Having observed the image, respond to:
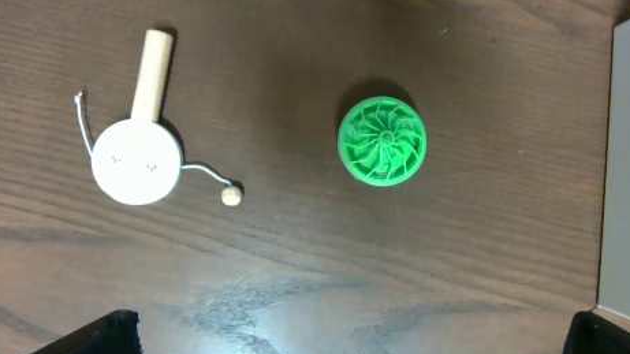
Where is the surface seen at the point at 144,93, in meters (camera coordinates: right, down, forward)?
(-0.100, -0.049, 0.267)

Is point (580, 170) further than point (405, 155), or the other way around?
point (580, 170)

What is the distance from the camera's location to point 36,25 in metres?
0.279

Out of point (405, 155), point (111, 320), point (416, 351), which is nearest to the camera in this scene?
point (111, 320)

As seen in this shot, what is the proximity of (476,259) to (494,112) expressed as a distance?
95 millimetres

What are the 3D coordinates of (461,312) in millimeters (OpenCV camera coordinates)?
(93, 86, 276)

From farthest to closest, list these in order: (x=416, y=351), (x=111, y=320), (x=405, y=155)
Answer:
1. (x=416, y=351)
2. (x=405, y=155)
3. (x=111, y=320)

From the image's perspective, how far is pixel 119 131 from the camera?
0.267 meters

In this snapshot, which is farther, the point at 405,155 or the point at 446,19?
the point at 446,19

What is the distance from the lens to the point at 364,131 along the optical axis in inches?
9.94

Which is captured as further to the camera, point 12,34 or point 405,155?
point 12,34

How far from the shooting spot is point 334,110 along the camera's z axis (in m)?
0.279

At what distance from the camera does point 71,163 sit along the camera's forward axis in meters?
0.277

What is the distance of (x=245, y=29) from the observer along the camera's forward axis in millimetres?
280

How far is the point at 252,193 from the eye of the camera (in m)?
0.277

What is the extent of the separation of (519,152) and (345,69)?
0.411 feet

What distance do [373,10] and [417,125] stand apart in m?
0.085

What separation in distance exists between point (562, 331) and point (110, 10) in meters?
0.350

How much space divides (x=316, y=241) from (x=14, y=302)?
182 millimetres

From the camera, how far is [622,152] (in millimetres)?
263

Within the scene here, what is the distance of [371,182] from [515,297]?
0.124 meters

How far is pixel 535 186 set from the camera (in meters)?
0.279

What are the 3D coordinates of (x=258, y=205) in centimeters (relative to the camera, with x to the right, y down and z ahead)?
(-3.4, 1.8, 27.7)
